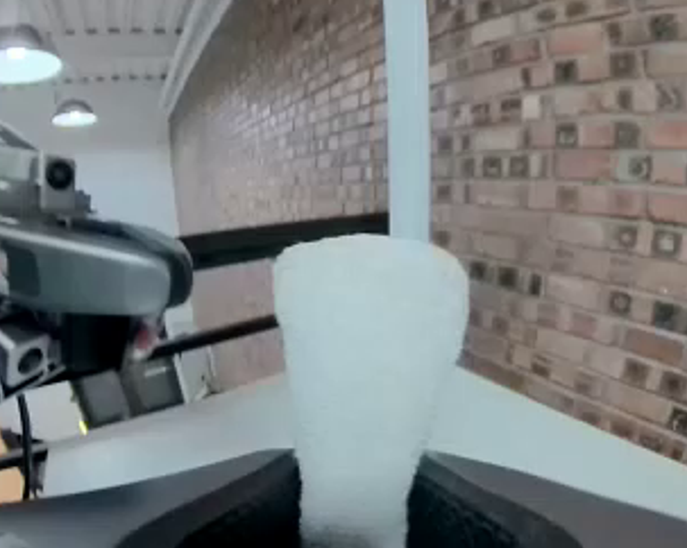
Q1. Depth estimate for the cloth near [361, 392], please.
A) 21 mm
B) 43 mm
C) 88 mm
D) 10 mm
A1. C

Q2. depth from camera for point [182, 413]
A) 659 mm
B) 448 mm
A2. B

Q3. Is point [642, 456] nearer the camera than point [647, 71], or is it the reverse?
A) point [647, 71]
B) point [642, 456]
A3. B

Q4. Determine whether point [413, 195] or point [332, 137] is closer to the camera.
A) point [332, 137]
B) point [413, 195]
A4. B

Q5. Could you tell me how far apart point [182, 413] and point [642, 456] really are?
A) 598 mm
B) 2077 mm
C) 321 mm
D) 1115 mm
A5. A

Q6. From the camera, how far is point [679, 232]?
A) 1658 mm
B) 814 mm
C) 400 mm
D) 196 mm
A6. C

Q7. What distance is point [615, 16] from the camera at?
A) 405 mm
B) 1459 mm
C) 769 mm
A7. A

